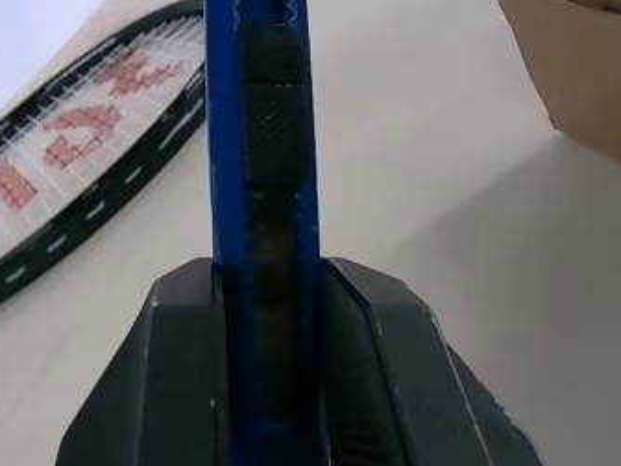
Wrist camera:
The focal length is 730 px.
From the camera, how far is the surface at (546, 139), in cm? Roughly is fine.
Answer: 25 cm
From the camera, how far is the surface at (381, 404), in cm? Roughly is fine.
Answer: 7 cm
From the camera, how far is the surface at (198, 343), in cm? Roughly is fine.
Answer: 7 cm
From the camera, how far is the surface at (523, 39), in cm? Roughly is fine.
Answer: 23 cm
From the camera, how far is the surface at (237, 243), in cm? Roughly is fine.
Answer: 9 cm
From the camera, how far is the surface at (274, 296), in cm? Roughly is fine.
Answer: 9 cm
